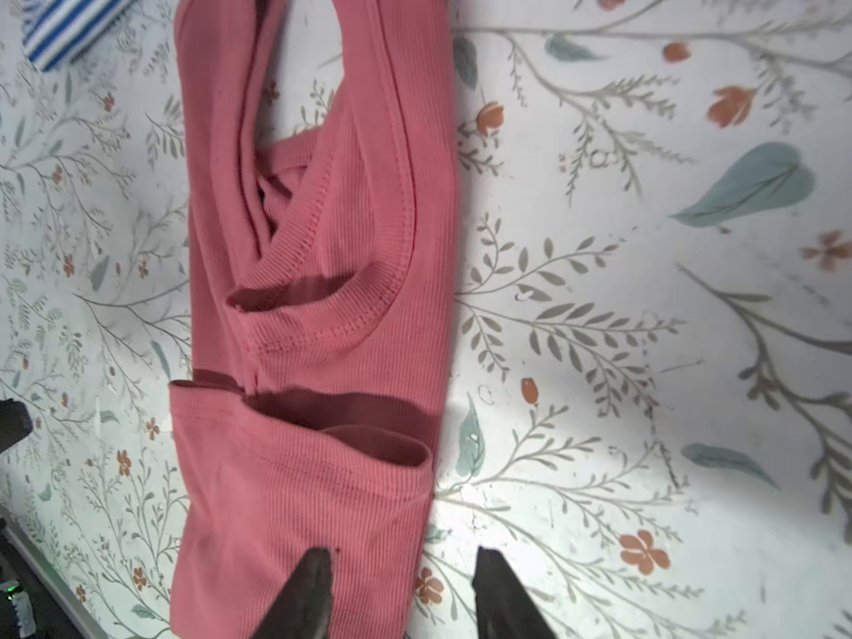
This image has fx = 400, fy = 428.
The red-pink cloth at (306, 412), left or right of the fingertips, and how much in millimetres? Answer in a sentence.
I need to move sideways to line up with the red-pink cloth, and the move is 42 mm left.
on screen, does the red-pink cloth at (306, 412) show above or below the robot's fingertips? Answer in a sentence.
In the image, the red-pink cloth at (306, 412) is above the robot's fingertips.
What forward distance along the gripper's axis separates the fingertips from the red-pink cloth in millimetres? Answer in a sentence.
Depth-wise, along the approach, the red-pink cloth lies in front of the fingers by 86 mm.
